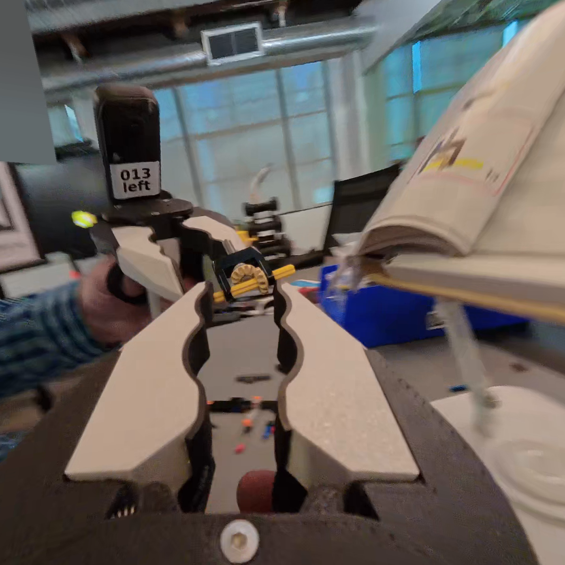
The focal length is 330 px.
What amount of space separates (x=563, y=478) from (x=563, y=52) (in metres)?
0.295

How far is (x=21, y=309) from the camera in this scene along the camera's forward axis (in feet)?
1.004

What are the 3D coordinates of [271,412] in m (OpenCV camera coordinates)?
(-0.016, 0.164, 0.392)

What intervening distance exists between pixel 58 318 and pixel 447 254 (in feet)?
1.112

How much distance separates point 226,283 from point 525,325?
541 mm

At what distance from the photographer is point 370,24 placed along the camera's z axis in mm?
4571

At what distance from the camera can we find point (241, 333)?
2.228ft

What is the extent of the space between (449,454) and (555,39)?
1.026 ft

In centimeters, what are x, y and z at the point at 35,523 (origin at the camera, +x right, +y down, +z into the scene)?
(-4.1, 4.0, 4.6)

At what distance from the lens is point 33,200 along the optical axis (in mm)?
3275

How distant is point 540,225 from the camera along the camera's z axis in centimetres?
21.5

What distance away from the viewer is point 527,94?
0.249 m

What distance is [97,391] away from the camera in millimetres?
72

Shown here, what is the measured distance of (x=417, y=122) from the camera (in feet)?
18.008

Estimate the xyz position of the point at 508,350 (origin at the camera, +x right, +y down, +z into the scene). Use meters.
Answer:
(0.294, 0.095, 0.467)

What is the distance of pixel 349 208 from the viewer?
1515 millimetres
